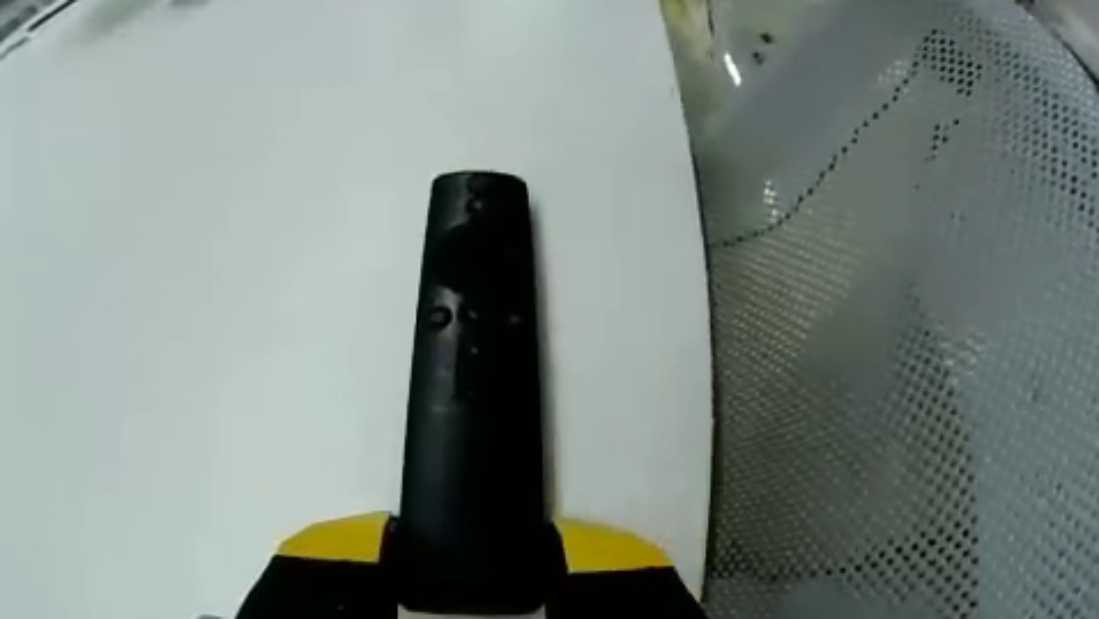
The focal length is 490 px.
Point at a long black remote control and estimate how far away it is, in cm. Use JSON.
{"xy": [470, 535], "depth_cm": 10.4}
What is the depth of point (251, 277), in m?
0.18
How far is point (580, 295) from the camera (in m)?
0.17
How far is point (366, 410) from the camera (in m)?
0.15
